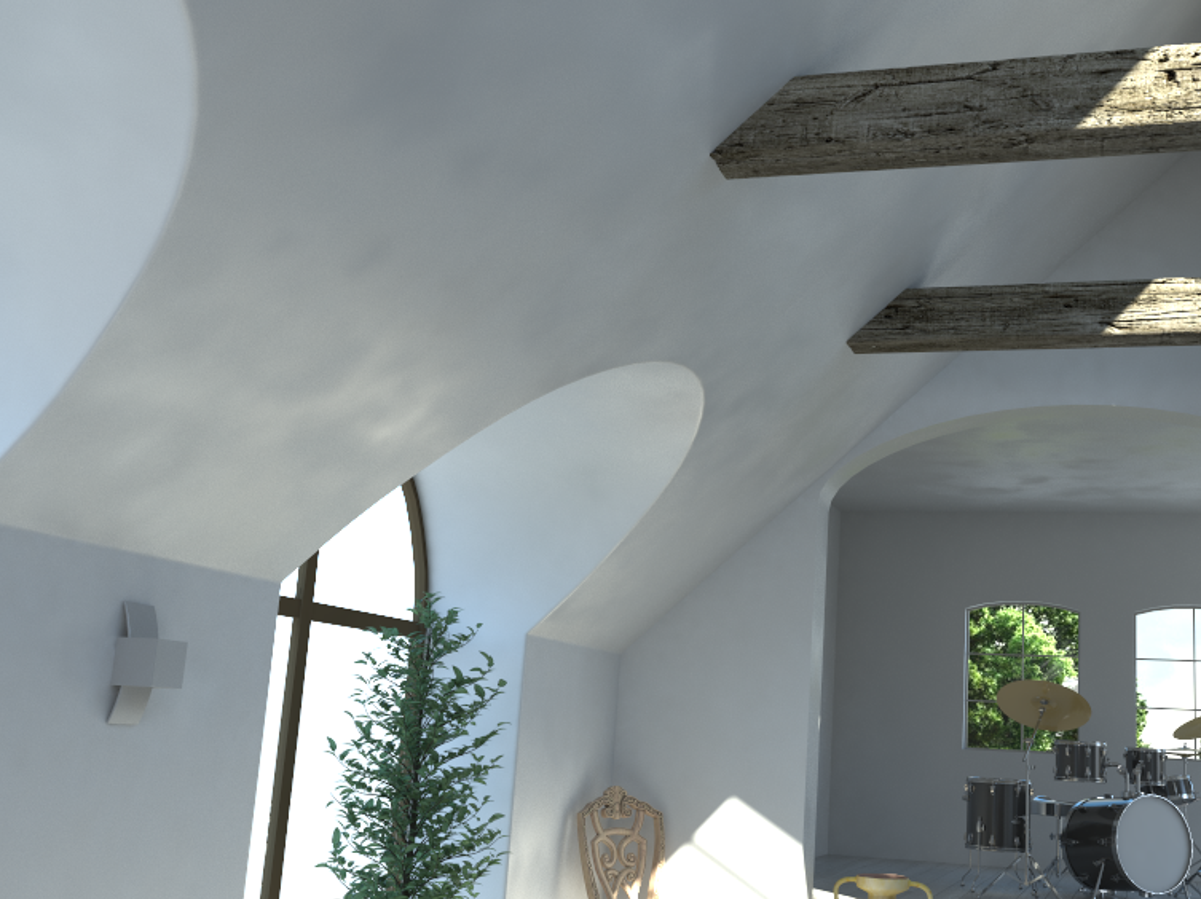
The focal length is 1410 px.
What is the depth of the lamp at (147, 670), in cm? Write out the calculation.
Opposite edges: (147, 604), (135, 724)
True size ~ 32.6 cm
Apparent size = sqrt((147 - 135)**2 + (724 - 604)**2) = 121 px
Depth = focal length * true size / apparent size = 1410 * 32.6 / 121 = 379.9 cm
